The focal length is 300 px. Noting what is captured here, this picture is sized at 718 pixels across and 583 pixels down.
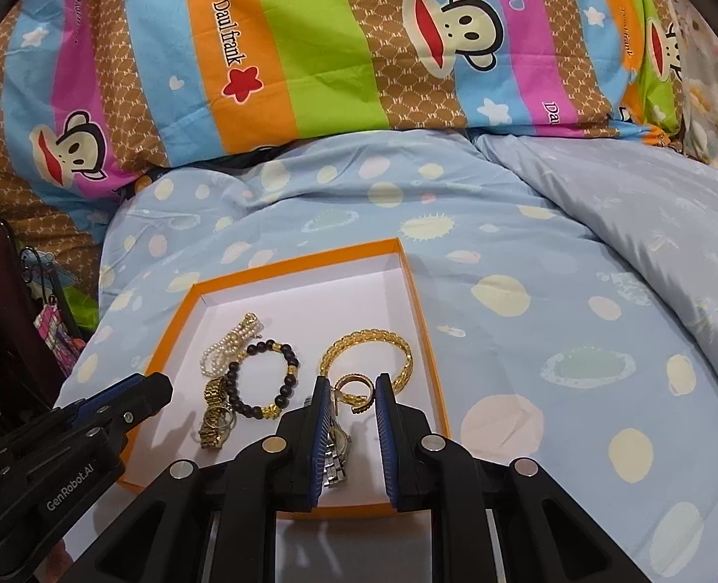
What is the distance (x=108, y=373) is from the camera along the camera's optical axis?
0.792 ft

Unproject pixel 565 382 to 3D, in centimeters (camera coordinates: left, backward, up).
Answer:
(-12.6, -15.1, -5.3)

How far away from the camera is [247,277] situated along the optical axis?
275 millimetres

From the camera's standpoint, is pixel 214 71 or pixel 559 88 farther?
pixel 559 88

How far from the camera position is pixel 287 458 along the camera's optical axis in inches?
2.78

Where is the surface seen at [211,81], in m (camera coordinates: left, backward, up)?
(0.244, -0.385, 0.361)

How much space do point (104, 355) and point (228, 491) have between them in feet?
1.146

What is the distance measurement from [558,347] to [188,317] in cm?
30.8

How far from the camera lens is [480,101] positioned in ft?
1.495

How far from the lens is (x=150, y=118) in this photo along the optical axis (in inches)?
16.05

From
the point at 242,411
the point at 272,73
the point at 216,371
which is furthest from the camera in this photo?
the point at 272,73

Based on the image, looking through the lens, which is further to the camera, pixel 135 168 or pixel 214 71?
pixel 135 168

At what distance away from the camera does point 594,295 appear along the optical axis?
0.199 meters

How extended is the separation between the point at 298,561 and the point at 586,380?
0.632 feet

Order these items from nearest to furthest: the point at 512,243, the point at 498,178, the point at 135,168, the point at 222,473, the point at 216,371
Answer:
the point at 222,473 → the point at 216,371 → the point at 512,243 → the point at 498,178 → the point at 135,168

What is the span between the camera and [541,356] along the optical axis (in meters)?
0.171

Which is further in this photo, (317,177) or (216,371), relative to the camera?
(317,177)

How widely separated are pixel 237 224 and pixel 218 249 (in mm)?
46

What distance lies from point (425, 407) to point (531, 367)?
0.241 feet

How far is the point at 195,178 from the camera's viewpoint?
48.9cm

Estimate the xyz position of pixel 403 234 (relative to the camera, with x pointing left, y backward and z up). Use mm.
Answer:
(-49, -330, 63)

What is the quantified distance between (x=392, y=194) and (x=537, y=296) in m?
0.234

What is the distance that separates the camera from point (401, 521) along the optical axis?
0.371 ft
